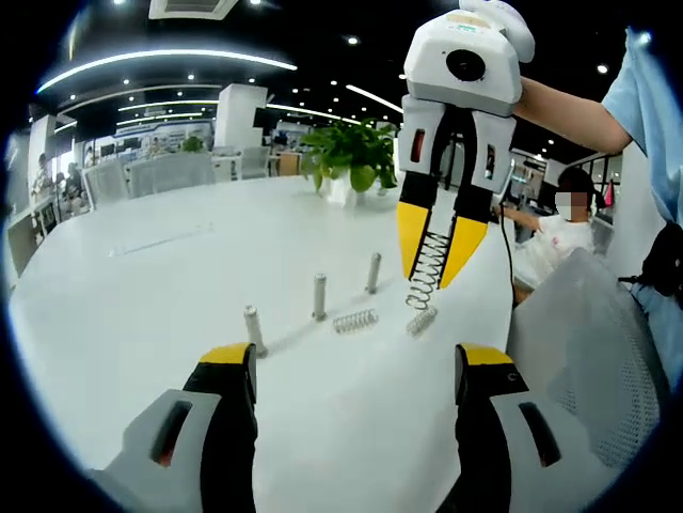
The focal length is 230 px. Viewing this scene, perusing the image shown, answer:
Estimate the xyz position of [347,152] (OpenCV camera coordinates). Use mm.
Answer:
(-11, -285, 628)

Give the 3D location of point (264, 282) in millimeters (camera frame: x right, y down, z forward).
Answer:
(-122, 47, 299)

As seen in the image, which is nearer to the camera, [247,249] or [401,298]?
[401,298]

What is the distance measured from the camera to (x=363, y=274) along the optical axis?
1.172 ft

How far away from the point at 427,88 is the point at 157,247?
1.624 ft

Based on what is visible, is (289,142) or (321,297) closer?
(321,297)

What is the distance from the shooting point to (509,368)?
0.070 m

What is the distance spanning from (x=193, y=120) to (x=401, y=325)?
5964mm

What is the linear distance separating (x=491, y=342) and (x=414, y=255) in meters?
0.209

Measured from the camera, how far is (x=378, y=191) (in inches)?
38.65

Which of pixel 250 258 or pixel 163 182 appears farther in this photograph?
pixel 163 182

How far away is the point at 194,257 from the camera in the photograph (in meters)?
0.325

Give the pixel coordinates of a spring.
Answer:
[429, 268]

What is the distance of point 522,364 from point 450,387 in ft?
0.394

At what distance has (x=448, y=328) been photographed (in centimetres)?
25.7

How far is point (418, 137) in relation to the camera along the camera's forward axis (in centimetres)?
13.7

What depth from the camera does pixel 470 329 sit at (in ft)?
0.841

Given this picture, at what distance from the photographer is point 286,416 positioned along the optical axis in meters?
0.138
